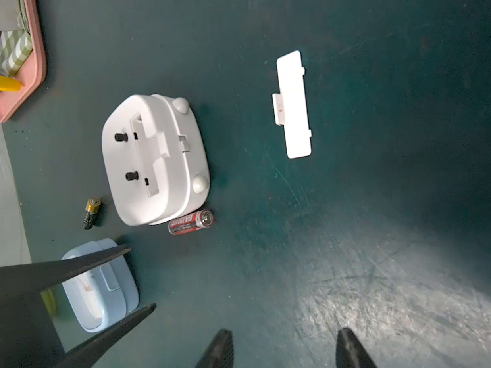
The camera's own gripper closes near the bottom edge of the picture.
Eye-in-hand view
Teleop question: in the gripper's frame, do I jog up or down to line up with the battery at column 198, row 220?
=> Down.
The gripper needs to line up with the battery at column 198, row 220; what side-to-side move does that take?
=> Left: 64 millimetres.
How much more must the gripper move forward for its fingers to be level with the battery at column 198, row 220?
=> 119 millimetres.
